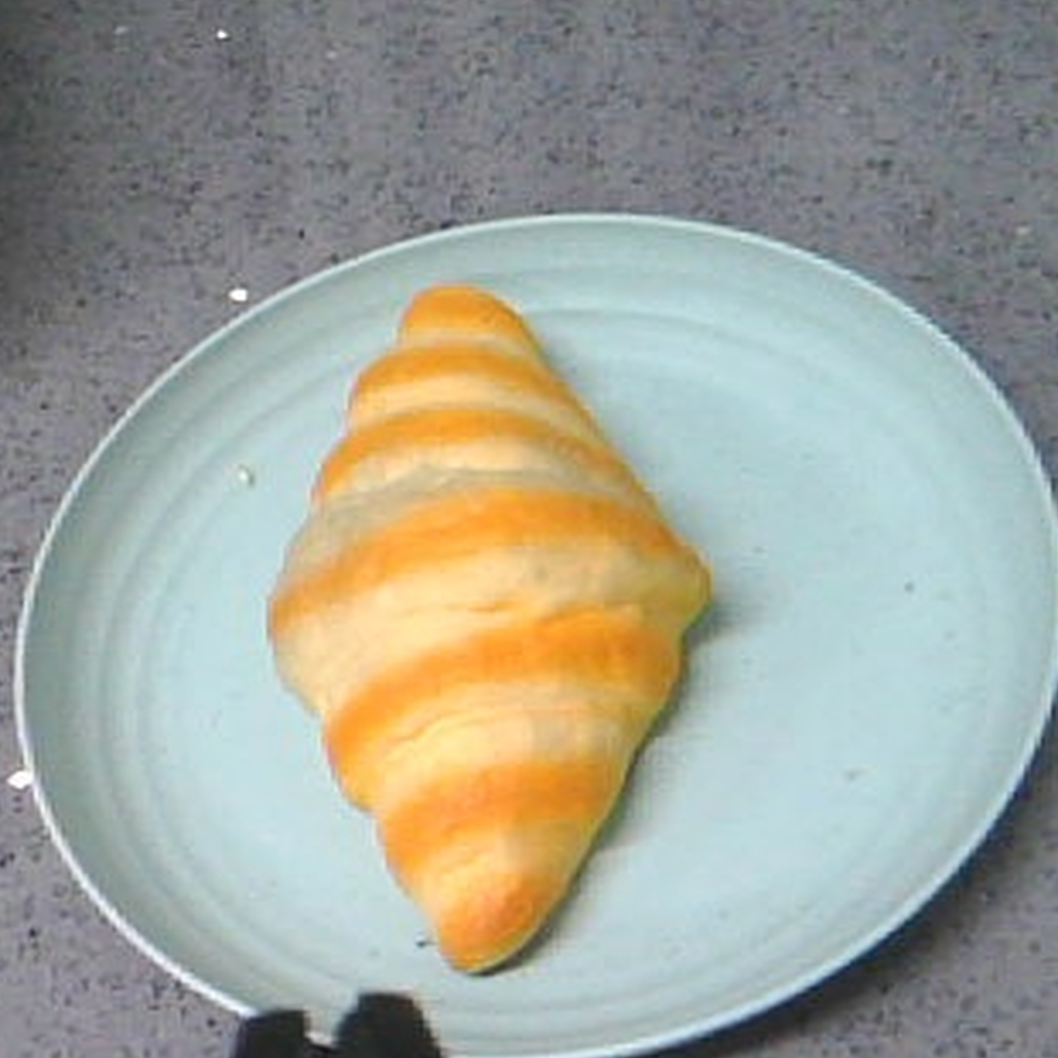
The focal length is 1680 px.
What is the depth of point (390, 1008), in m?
0.110
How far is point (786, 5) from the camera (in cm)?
45.3
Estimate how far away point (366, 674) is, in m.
0.308
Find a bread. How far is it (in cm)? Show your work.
Position in the image: (486, 598)
Edges: (296, 542), (653, 721)
Span in pixels = sqrt((653 - 296)**2 + (721 - 542)**2) = 399 px
True span ~ 7.6 cm
Distance = focal length * true span / span in pixels = 1680 * 7.6 / 399 = 32.0 cm
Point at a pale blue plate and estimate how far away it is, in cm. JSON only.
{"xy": [820, 438], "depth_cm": 35.5}
